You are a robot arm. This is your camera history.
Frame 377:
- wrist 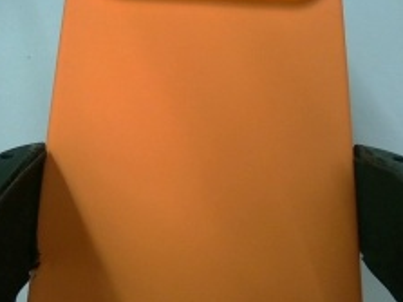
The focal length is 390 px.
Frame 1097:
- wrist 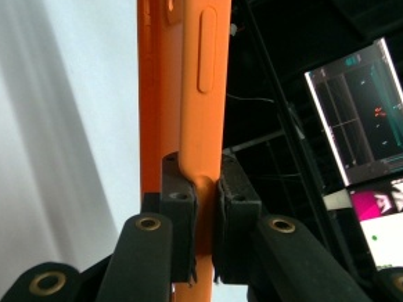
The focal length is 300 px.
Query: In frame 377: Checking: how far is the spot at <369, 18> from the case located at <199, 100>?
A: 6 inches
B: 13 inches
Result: A: 6 inches
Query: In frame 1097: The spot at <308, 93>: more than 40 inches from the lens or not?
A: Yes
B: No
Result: A: Yes
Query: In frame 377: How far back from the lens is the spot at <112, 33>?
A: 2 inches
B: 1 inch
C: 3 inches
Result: C: 3 inches
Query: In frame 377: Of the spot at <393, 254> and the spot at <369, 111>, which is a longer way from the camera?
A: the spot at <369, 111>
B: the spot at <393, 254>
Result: A: the spot at <369, 111>
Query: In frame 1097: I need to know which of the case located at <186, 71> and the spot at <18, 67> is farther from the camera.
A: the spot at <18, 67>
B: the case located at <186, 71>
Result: A: the spot at <18, 67>
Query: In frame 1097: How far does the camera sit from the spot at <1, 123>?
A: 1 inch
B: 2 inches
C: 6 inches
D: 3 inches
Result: C: 6 inches
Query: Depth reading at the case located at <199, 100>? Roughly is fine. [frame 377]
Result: 3 inches.
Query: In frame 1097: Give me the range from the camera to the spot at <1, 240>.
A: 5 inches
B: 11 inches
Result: A: 5 inches
